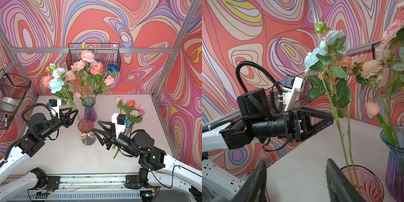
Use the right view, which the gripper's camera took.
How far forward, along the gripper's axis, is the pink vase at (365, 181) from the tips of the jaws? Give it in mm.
To be level with the pink vase at (365, 181), the gripper must still advance 97 mm.
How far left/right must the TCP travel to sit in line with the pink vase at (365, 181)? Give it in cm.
The TCP must translate sideways to align with the pink vase at (365, 181), by 17 cm to the right.
